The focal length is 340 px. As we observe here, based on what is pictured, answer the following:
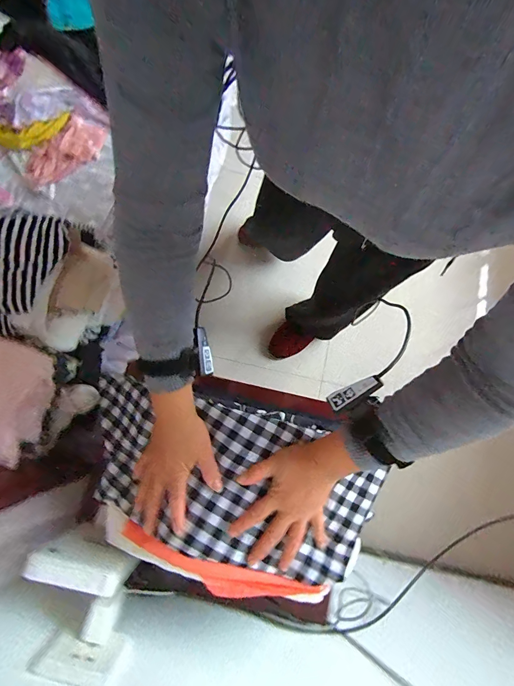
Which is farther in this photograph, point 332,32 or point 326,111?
point 326,111

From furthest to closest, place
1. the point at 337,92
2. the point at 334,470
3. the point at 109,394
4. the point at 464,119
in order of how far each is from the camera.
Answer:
the point at 109,394, the point at 334,470, the point at 337,92, the point at 464,119

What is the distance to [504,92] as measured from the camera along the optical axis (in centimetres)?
16.2

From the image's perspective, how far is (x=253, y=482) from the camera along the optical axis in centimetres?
42.6

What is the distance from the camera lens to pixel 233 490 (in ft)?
1.43

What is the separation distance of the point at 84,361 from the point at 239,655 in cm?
58.4

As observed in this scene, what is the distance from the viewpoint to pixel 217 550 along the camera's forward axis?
41.4 centimetres

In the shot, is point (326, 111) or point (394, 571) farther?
point (394, 571)

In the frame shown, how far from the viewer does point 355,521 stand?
456 millimetres

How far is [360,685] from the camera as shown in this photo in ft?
1.76

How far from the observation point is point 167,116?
0.907 feet

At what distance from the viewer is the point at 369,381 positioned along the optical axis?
1.332ft

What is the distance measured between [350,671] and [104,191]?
1.14m

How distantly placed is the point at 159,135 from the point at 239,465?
0.37 m

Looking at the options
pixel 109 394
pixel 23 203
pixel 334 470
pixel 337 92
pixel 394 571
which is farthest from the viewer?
pixel 394 571

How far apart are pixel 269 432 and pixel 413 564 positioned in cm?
91.7

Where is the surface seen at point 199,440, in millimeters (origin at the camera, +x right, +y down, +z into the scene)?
(-76, 129, 443)

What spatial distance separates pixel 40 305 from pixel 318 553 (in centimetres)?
57.5

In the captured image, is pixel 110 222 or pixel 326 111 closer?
pixel 326 111

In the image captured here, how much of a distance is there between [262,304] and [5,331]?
0.88m

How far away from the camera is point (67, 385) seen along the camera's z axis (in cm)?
62.1

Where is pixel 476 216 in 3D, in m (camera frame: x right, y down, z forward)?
(0.145, -0.084, 0.222)

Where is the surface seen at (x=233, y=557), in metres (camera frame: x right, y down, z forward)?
(-0.029, 0.268, 0.419)
